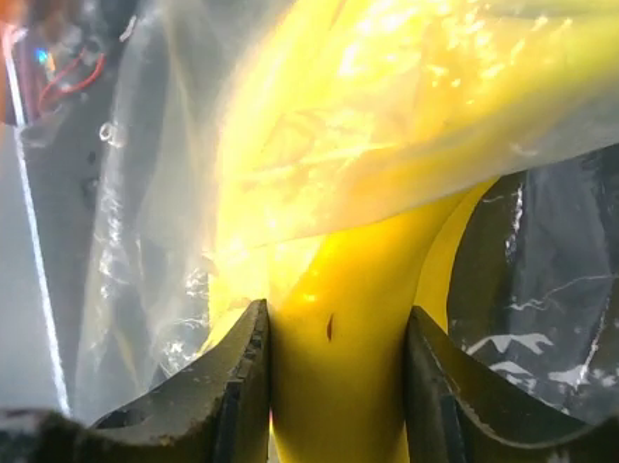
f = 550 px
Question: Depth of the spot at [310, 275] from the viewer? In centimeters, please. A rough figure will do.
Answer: 12 centimeters.

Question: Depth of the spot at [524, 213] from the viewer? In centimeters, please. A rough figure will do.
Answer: 21 centimeters.

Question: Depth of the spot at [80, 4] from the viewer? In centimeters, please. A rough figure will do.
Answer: 30 centimeters.

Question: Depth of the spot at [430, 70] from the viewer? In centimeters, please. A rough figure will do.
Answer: 11 centimeters.

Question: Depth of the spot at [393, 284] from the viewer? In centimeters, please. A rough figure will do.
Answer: 12 centimeters.

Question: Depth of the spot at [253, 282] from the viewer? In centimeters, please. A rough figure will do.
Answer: 13 centimeters.

